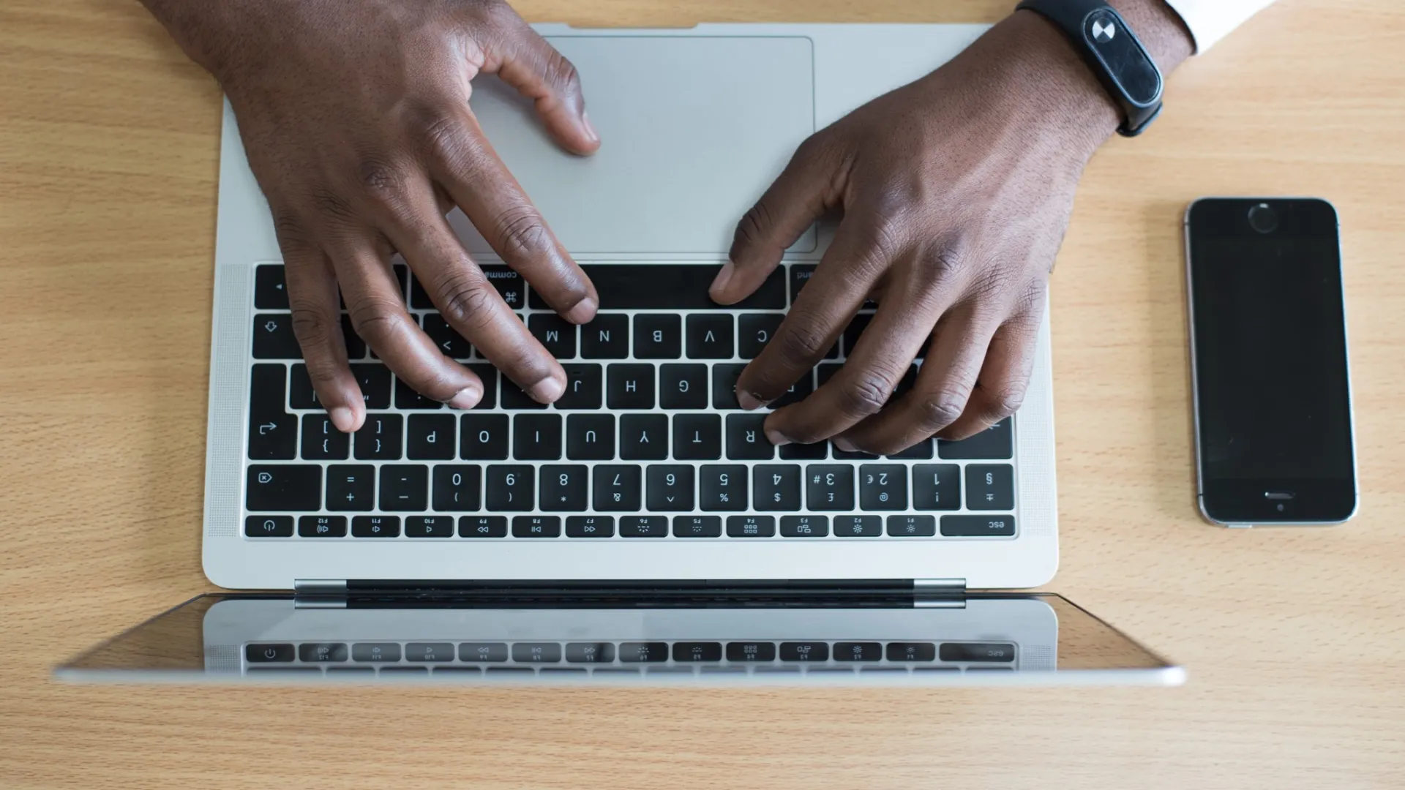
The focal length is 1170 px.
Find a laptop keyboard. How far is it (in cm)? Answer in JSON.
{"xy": [598, 433], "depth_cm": 41.3}
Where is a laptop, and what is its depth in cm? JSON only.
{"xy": [624, 437], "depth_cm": 41.3}
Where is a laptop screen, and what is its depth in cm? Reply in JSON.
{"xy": [623, 644], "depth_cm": 35.2}
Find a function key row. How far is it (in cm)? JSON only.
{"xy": [627, 526], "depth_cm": 41.0}
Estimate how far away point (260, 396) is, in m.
0.42
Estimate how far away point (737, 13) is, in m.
0.45
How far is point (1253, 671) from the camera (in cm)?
41.5
